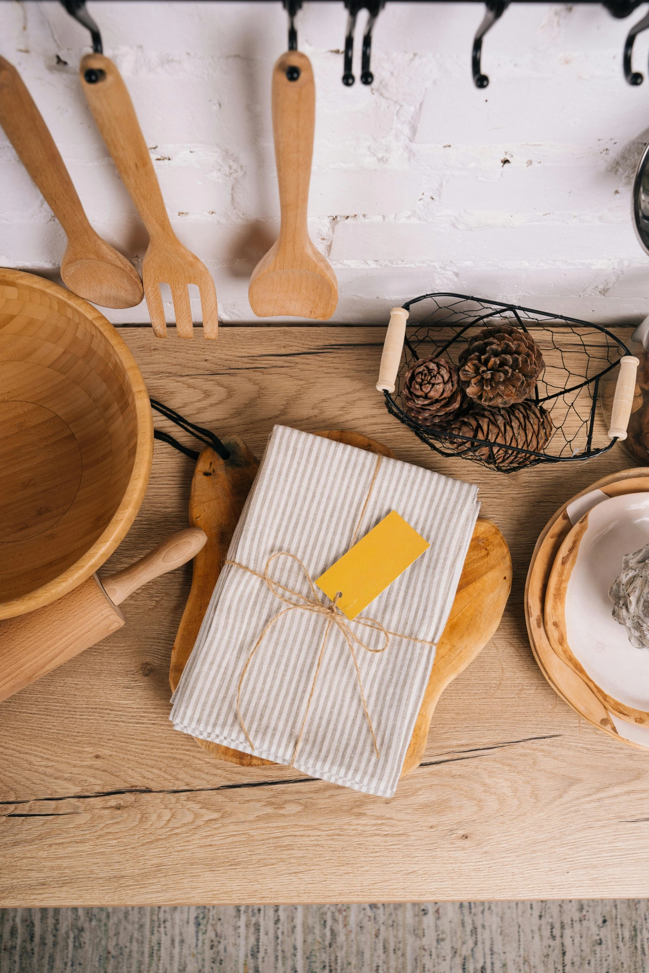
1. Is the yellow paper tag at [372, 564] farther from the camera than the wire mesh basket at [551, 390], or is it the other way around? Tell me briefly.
The wire mesh basket.
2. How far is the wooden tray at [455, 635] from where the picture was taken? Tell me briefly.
59.5 centimetres from the camera.
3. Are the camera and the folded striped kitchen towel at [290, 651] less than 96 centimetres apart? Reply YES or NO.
YES
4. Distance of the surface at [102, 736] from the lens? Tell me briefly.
About 60.6 centimetres from the camera.
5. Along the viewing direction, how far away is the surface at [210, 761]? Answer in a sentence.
I'd estimate 60.3 centimetres.
